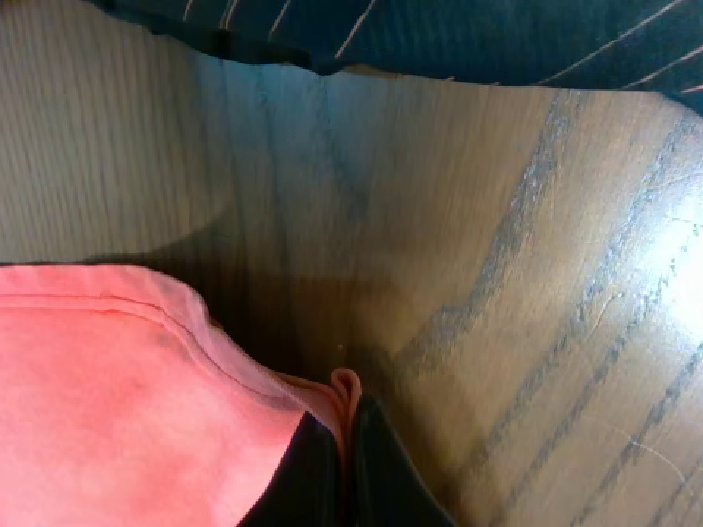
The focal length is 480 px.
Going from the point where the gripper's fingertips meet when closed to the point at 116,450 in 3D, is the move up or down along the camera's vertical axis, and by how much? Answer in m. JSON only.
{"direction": "down", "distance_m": 0.049}

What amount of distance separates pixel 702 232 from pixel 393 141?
7.0 centimetres

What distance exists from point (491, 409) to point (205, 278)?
0.097 meters

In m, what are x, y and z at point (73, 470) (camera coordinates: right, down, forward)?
(-0.137, 0.102, 0.230)

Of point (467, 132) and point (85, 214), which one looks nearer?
point (467, 132)

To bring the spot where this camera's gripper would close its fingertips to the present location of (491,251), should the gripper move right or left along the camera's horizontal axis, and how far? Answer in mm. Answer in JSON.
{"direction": "right", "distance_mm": 37}

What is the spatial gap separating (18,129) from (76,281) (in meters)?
0.057

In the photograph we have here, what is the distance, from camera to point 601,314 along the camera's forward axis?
0.115 metres

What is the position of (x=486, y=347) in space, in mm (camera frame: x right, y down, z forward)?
(37, 23, 129)

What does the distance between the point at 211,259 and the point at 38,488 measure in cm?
19.6

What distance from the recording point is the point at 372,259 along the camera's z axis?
13.1 centimetres

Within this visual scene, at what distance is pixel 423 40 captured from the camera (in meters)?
0.076

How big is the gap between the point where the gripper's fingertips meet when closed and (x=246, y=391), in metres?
0.078

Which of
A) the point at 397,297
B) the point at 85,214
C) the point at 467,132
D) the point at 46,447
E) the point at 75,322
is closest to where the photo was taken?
the point at 467,132

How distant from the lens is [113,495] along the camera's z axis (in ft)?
0.739

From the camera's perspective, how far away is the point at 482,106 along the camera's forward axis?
107 millimetres

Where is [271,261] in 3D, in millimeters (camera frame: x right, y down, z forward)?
(-24, -1, 144)

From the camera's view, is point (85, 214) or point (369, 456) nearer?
point (369, 456)

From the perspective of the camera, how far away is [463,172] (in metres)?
0.114

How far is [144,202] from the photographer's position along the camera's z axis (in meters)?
0.153

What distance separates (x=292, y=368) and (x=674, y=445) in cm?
10.8

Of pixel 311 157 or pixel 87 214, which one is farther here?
pixel 87 214

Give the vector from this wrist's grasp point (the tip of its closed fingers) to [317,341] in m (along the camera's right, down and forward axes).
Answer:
(-0.009, -0.010, 0.054)

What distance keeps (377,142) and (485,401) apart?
0.256 feet

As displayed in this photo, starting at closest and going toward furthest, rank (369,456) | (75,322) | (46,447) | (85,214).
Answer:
(369,456) < (85,214) < (75,322) < (46,447)

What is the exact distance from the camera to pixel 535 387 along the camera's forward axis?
0.422 ft

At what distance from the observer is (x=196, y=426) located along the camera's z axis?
0.604 feet
